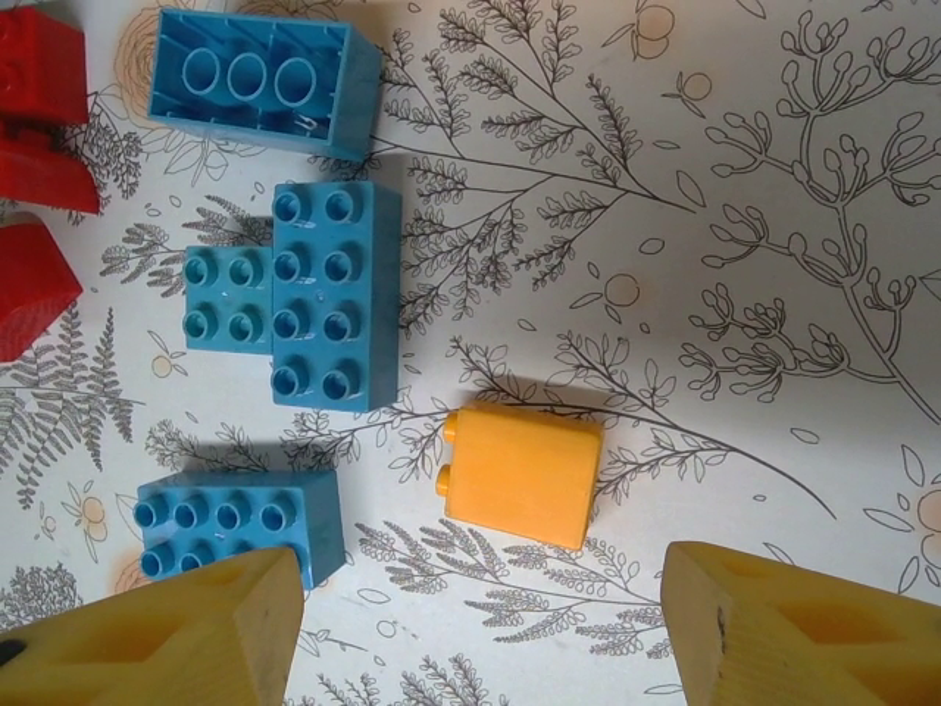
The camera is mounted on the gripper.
Query: From the camera's view, can you rule out the orange-yellow lego near x=522, y=474 being to the right of the light blue brick near x=235, y=522?
Result: No.
Query: Imagine a barrier running down the right edge of the frame. Which would be nearer to it sideways, the light blue brick near x=235, y=522 or the orange-yellow lego near x=522, y=474?
Result: The orange-yellow lego.
